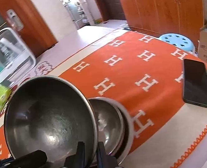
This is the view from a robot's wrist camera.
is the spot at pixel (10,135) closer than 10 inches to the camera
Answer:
yes
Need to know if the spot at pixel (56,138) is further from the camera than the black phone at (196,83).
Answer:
no
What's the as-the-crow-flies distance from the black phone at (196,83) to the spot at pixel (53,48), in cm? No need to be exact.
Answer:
Estimated: 72 centimetres.
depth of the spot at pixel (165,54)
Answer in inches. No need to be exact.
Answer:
14 inches or so.
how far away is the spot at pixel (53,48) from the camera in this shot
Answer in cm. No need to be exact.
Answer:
Depth: 71 centimetres.
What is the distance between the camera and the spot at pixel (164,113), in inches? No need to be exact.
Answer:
9 inches from the camera.
